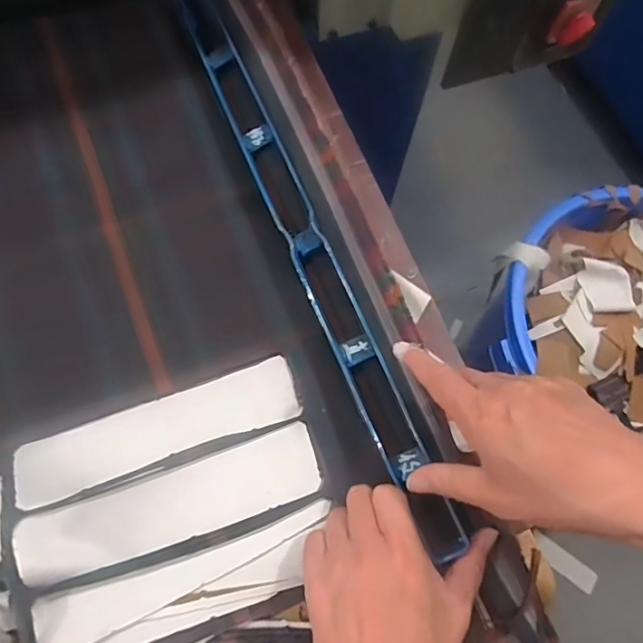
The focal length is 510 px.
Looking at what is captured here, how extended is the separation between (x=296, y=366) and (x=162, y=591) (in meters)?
0.183

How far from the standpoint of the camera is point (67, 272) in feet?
1.386

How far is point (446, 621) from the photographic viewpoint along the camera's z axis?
0.310 m

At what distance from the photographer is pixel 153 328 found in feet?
1.326

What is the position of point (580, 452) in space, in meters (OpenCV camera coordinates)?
(0.132, 0.067, 0.256)

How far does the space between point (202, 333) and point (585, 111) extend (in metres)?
1.820

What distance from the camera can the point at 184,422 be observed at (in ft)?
1.265

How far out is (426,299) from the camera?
1.429ft

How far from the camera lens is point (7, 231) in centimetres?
43.3

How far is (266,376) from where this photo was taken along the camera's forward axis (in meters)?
0.404

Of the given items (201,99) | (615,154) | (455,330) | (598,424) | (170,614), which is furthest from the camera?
(615,154)

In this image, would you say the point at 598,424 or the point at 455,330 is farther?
the point at 455,330

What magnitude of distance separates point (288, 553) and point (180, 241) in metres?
0.261

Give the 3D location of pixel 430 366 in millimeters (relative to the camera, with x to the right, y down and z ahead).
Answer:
(71, 29, 329)

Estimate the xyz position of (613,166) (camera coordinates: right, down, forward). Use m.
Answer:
(1.011, -0.537, 1.730)

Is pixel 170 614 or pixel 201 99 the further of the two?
pixel 201 99

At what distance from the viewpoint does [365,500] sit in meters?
0.346

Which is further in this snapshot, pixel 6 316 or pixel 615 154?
pixel 615 154

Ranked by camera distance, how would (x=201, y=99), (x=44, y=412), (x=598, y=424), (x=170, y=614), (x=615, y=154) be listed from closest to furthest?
(x=598, y=424) → (x=170, y=614) → (x=44, y=412) → (x=201, y=99) → (x=615, y=154)

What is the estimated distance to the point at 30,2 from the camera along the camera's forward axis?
52.4 centimetres

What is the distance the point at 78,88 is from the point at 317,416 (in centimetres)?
37.9

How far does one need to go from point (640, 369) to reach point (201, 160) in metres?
0.781
